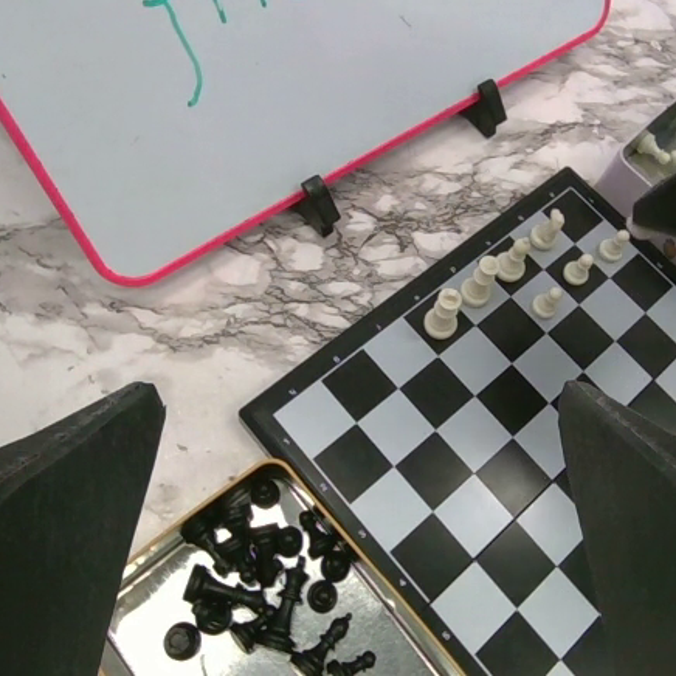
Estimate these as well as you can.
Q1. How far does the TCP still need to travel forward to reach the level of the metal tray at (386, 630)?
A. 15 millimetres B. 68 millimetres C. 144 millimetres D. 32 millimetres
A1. A

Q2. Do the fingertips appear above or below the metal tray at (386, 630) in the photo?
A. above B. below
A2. A

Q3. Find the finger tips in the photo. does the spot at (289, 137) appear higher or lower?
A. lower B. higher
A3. B

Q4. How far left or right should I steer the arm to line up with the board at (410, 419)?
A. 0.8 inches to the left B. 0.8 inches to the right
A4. B

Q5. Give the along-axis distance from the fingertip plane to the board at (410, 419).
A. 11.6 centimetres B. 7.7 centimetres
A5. A

